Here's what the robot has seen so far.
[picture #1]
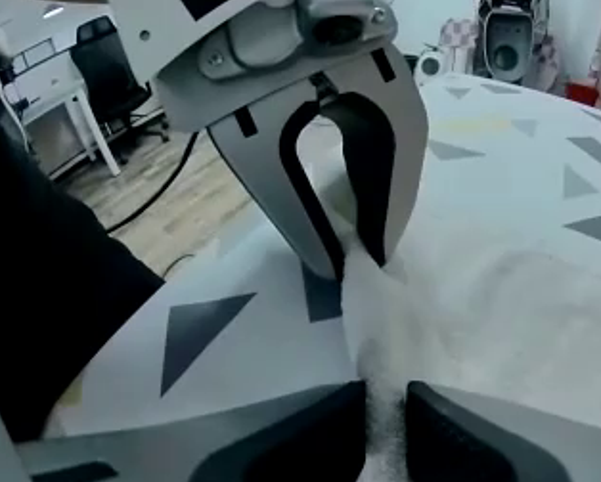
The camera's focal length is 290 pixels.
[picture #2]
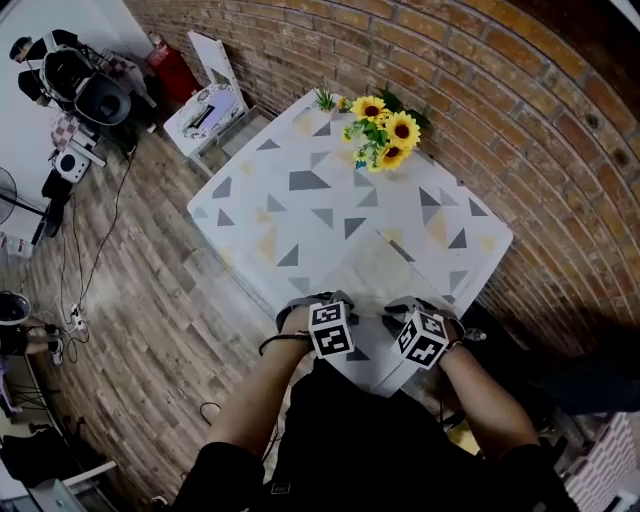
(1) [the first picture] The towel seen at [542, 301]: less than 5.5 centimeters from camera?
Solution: no
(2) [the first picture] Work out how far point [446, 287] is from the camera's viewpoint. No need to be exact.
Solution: Roughly 16 centimeters from the viewpoint.
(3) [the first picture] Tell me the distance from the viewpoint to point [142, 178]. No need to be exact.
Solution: 216 centimeters, roughly.
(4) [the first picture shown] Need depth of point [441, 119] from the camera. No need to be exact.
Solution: 34 centimeters.
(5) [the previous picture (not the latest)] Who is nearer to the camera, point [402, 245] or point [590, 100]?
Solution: Closer: point [402, 245]
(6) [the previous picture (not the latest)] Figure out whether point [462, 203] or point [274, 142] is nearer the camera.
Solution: Point [274, 142] is closest.
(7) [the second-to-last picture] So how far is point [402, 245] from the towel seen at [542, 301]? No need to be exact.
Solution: Somewhere around 10 centimeters.
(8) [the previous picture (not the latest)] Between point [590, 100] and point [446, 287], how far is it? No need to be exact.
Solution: Somewhere around 208 centimeters.
